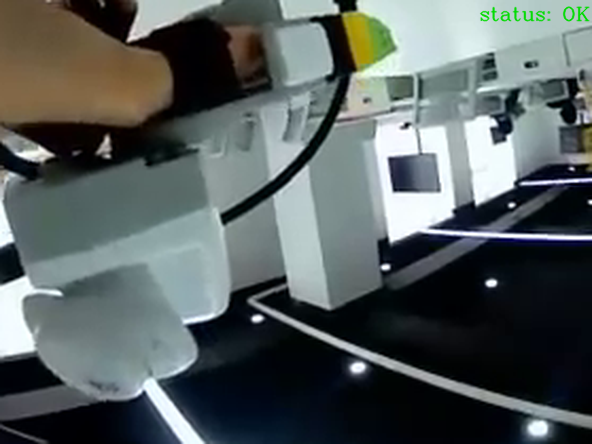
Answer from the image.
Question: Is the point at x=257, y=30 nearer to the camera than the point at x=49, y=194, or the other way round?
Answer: The point at x=49, y=194

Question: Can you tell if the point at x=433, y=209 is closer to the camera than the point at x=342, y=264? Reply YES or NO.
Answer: NO

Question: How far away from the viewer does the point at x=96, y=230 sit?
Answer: Around 0.122 meters

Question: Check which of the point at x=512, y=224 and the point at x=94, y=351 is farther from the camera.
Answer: The point at x=512, y=224

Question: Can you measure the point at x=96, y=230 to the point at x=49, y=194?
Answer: Around 0.018 meters

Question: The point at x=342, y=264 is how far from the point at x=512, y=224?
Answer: Around 2.634 meters

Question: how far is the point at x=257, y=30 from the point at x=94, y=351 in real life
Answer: Around 0.119 meters

